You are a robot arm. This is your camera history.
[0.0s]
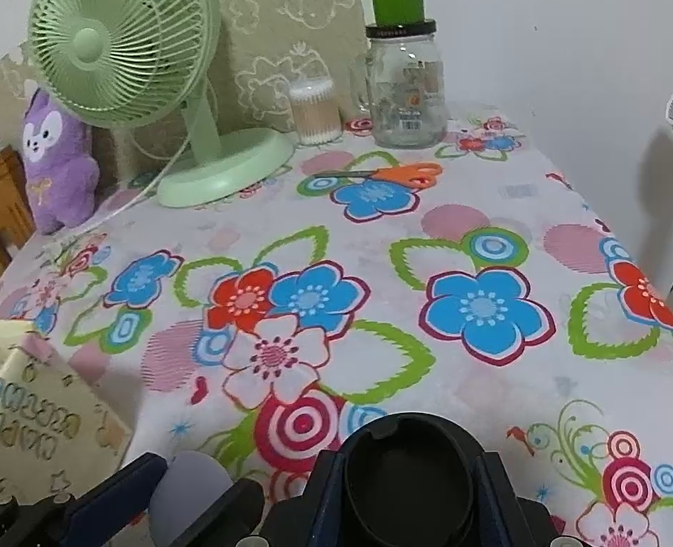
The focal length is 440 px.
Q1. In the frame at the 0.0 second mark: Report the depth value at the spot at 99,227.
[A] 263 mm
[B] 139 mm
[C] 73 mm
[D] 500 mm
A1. [D]

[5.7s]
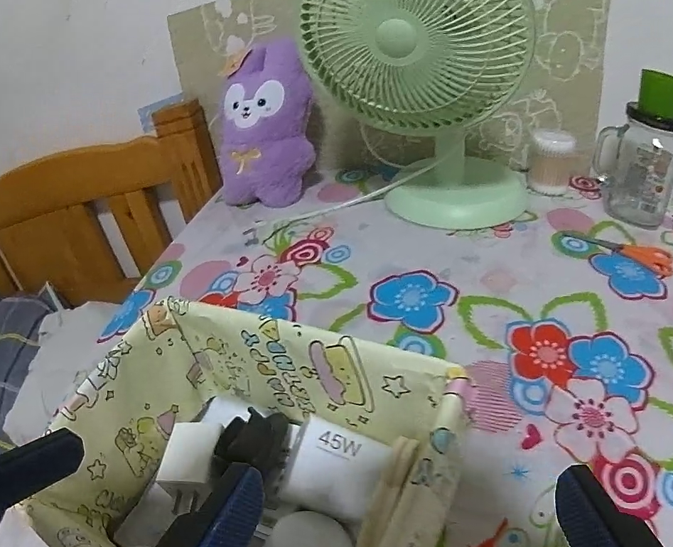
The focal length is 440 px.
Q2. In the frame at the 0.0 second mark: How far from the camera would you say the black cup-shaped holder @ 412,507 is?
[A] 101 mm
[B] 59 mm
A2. [A]

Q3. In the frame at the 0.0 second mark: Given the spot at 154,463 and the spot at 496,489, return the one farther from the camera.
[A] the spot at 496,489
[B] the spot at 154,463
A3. [B]

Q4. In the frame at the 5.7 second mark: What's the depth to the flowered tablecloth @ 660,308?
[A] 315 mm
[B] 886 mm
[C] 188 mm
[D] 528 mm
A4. [A]

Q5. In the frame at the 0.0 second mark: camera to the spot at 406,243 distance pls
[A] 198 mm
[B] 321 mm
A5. [B]

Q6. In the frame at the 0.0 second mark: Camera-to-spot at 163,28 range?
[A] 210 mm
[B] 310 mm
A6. [B]

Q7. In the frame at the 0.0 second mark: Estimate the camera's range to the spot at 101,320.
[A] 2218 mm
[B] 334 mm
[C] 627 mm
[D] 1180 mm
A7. [B]

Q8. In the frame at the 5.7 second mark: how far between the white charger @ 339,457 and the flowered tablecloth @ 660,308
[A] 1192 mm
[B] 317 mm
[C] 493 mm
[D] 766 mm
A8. [B]

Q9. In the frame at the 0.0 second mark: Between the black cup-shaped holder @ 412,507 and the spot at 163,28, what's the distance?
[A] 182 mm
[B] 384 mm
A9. [B]

